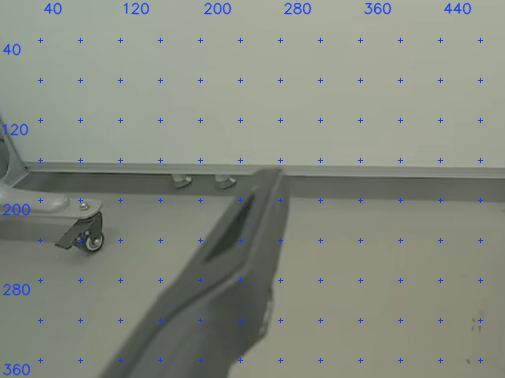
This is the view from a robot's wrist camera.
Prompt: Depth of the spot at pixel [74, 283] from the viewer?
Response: 961 mm

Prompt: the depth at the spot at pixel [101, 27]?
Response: 922 mm

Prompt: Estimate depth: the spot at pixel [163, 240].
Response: 999 mm

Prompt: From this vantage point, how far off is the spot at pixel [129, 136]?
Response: 1033 mm

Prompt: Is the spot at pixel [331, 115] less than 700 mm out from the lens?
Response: no

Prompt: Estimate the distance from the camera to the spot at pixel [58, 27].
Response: 946 mm

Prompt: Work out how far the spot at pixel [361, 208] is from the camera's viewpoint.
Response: 946 mm

